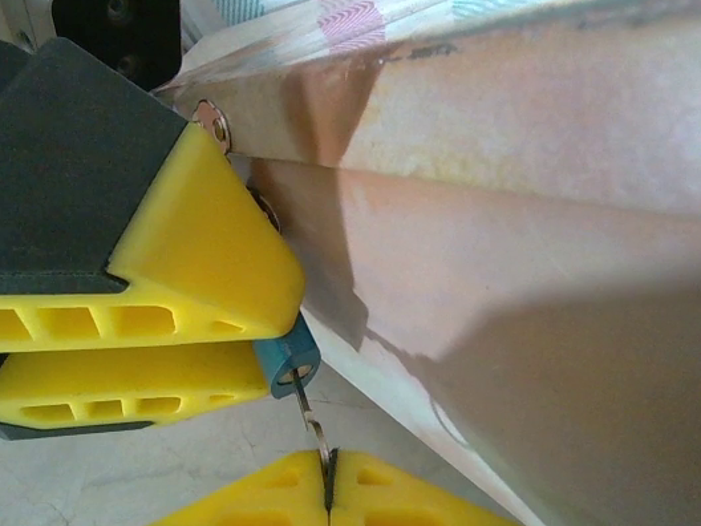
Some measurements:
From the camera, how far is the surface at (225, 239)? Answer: 8.9 cm
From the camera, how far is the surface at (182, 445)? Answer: 24.4 cm
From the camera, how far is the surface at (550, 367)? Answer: 6.8 cm
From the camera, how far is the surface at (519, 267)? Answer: 6.3 cm
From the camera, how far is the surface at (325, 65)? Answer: 7.2 cm
